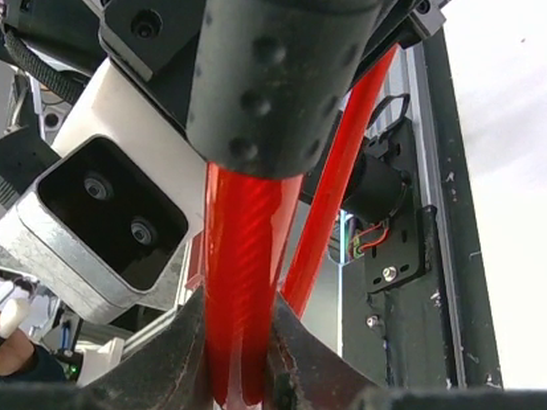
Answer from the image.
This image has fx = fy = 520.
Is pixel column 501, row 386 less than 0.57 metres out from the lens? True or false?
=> true
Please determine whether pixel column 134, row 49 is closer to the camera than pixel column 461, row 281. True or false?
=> true
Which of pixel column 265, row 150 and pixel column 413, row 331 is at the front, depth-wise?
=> pixel column 265, row 150
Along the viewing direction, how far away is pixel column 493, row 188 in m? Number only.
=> 0.455
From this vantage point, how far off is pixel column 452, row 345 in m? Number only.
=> 0.425
